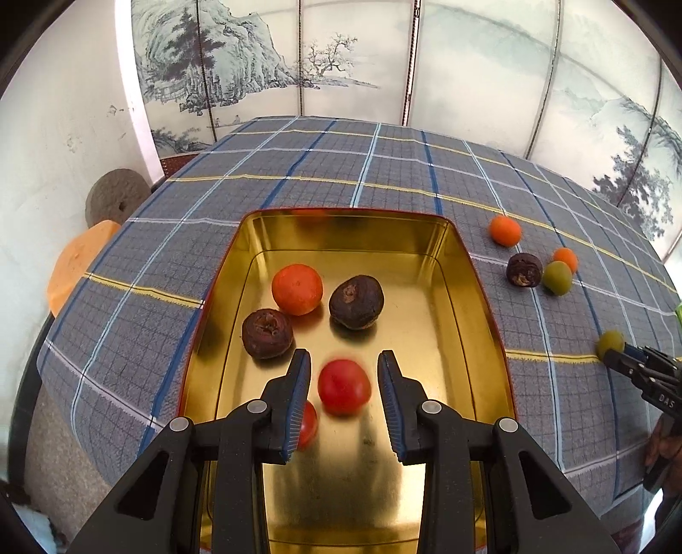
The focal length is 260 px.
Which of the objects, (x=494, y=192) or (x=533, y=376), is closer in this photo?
(x=533, y=376)

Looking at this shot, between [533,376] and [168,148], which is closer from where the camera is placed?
[533,376]

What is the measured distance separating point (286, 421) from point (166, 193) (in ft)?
1.363

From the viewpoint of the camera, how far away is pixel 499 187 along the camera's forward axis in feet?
1.187

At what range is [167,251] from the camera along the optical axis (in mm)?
246

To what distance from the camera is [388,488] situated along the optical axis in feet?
0.408

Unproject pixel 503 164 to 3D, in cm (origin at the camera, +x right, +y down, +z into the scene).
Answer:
(34.5, -26.5, 43.8)

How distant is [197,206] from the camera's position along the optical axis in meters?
0.299

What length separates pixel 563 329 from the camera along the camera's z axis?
194 mm

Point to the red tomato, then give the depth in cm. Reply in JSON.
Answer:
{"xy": [345, 387], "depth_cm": 13.3}

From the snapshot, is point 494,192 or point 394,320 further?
point 494,192

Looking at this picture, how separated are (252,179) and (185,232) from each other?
129 mm

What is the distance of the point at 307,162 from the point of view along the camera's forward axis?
1.216ft

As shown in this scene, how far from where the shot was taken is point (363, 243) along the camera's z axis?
0.234 meters

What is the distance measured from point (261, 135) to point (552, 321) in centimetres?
58.8

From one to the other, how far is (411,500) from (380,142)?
51.8 cm

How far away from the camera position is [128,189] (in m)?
1.043

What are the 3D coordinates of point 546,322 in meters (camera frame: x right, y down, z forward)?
(0.200, 0.033, 0.199)

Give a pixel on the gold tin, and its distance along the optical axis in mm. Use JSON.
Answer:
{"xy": [426, 320], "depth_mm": 201}
